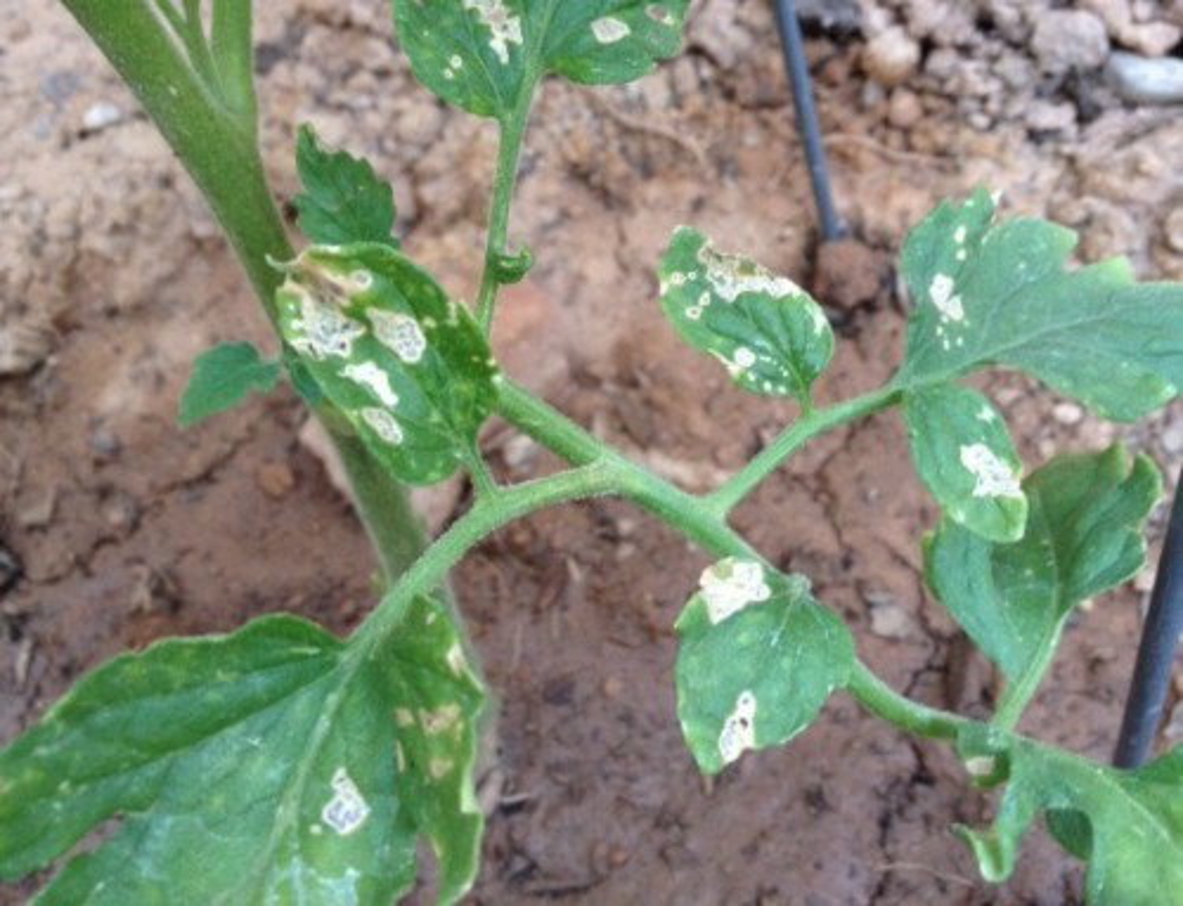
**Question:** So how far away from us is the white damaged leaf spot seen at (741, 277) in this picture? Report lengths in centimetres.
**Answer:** Roughly 32.9 cm.

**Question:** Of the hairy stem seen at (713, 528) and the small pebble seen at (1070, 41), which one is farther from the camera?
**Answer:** It's the small pebble.

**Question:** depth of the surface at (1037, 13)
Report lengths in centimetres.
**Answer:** The depth is 51.0 cm.

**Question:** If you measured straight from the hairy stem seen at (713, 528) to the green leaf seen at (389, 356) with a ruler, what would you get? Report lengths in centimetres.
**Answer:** Estimated: 5.8 cm.

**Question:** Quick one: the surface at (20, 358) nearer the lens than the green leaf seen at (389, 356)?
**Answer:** no

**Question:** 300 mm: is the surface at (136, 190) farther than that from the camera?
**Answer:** yes

